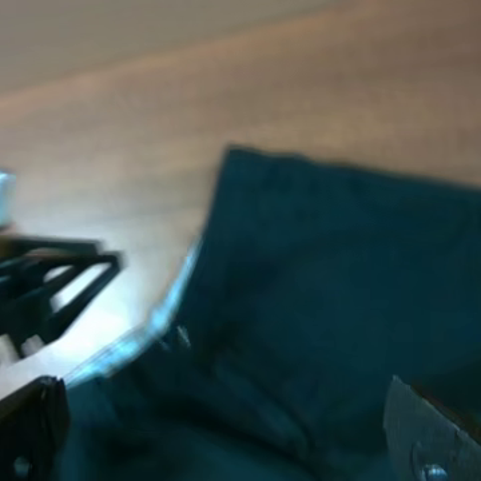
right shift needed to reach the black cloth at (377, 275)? Yes.
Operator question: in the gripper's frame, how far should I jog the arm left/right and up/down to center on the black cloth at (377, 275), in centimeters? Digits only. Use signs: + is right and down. [13.7, 12.4]
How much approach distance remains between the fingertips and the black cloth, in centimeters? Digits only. 27.6
